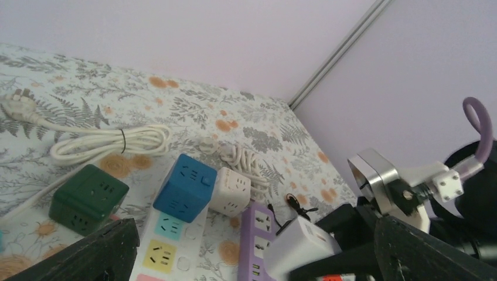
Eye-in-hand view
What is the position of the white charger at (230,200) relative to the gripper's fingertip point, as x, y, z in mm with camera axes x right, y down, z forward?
(-32, 63, 314)
